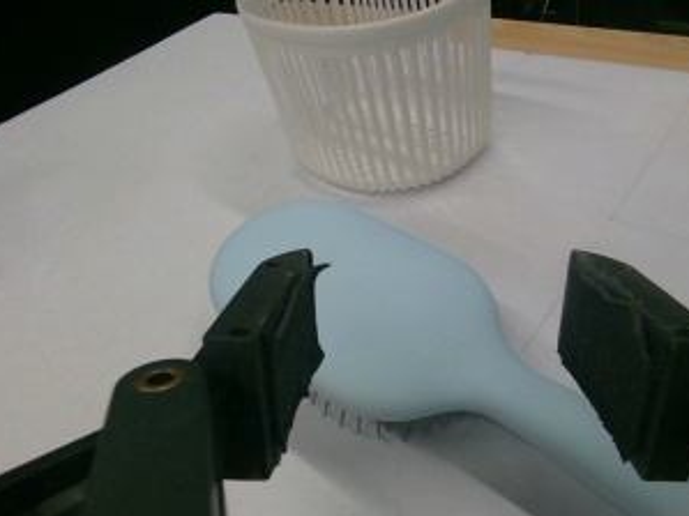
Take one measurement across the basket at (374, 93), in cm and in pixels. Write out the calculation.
Actual span ≈ 11.4 cm
Edge pixels: (273, 95), (489, 95)
Span in pixels = 489 - 273 = 216 px
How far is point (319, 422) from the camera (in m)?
0.186
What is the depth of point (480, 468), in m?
0.164
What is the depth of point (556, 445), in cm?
14.1
